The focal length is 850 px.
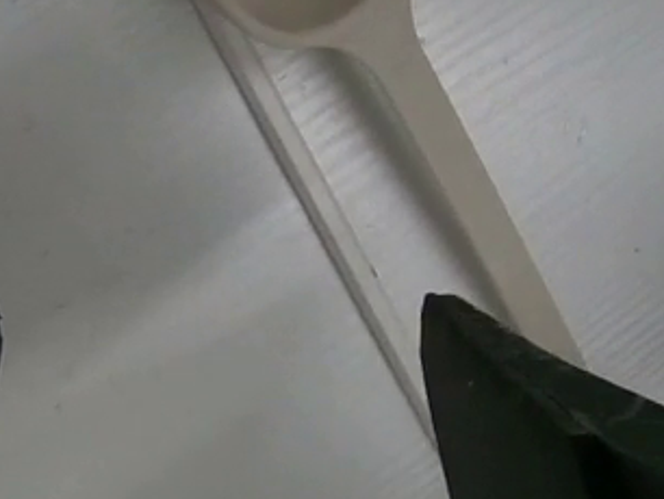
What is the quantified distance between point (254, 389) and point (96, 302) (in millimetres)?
45

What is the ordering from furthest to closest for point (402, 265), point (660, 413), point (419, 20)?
point (402, 265) > point (419, 20) > point (660, 413)

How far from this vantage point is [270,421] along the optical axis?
8.19 inches

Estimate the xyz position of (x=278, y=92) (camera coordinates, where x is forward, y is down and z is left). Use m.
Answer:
(0.178, -0.033, 0.011)

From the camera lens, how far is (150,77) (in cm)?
16.7

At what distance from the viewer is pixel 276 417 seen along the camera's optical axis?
0.208 meters

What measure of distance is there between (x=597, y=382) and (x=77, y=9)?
11.4 cm

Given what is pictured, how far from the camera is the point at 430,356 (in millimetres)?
147

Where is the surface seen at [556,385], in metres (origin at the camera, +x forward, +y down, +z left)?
(0.102, 0.016, -0.026)

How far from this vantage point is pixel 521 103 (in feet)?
0.655

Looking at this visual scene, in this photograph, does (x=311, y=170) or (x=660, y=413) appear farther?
(x=311, y=170)

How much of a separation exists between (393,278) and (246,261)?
0.122 ft

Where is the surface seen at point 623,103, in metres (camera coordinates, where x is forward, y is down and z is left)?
(0.210, -0.035, -0.069)

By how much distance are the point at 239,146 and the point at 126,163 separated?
0.024 m

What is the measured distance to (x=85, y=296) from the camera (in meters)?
0.180

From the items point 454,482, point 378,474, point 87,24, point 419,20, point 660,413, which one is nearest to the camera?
point 660,413

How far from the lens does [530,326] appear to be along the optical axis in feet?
0.720

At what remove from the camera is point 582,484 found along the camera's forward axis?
0.084 metres

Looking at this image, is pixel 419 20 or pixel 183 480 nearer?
pixel 419 20

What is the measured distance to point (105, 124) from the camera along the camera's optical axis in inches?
6.60

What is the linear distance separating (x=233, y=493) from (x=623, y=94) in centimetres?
13.5

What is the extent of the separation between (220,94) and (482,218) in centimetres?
7.0

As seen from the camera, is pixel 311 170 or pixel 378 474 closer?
pixel 311 170
